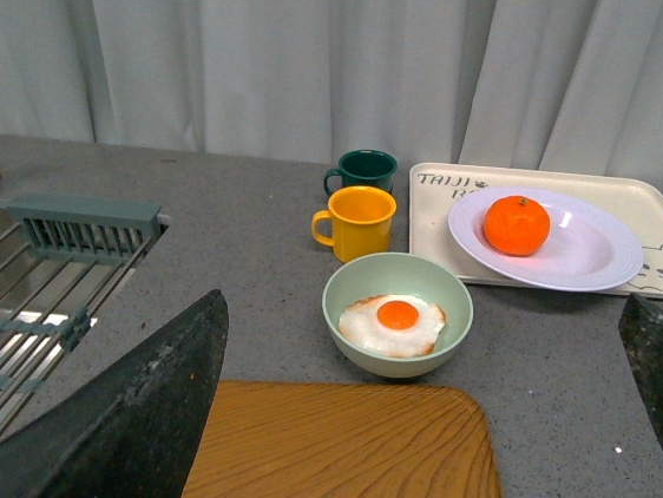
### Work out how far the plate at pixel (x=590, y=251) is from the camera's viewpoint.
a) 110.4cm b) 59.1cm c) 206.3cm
b

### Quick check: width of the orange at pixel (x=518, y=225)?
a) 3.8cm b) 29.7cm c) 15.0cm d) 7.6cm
d

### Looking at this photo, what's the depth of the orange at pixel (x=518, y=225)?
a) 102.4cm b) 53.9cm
b

